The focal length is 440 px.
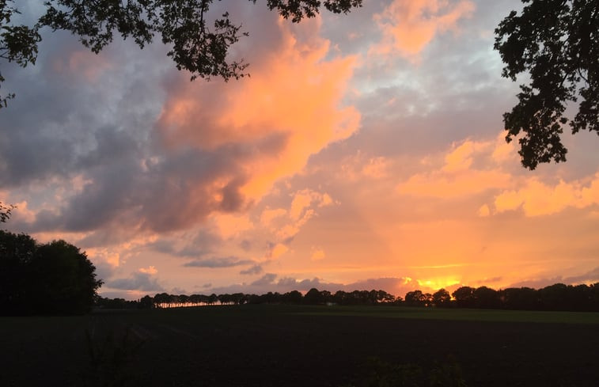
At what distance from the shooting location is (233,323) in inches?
2613

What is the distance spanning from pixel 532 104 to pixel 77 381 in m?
20.3

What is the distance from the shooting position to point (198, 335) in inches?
1673

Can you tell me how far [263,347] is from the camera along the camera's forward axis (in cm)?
3097

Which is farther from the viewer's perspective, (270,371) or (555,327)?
(555,327)

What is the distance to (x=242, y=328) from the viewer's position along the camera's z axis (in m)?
53.0

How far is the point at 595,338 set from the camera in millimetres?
40875

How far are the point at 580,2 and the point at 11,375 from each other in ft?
87.2

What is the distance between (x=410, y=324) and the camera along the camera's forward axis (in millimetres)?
64188

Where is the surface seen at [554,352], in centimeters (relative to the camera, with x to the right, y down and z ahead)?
(1706, 1065, 2959)

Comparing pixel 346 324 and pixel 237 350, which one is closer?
pixel 237 350

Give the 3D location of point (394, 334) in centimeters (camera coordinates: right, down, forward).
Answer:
(943, 1399, 4388)

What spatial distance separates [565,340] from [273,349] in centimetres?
2656

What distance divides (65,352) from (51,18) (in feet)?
84.6

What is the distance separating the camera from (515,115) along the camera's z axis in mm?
14688

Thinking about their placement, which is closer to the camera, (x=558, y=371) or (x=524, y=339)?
(x=558, y=371)

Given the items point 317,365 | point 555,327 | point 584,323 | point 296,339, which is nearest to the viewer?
point 317,365

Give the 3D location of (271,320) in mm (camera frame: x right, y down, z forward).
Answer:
(-4791, 21425, 74312)

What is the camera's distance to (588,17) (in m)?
12.4

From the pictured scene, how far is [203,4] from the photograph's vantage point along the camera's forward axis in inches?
425

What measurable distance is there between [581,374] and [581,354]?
31.0 ft

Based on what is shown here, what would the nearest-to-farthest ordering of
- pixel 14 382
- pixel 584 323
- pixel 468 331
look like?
1. pixel 14 382
2. pixel 468 331
3. pixel 584 323

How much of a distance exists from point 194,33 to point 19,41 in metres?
3.92
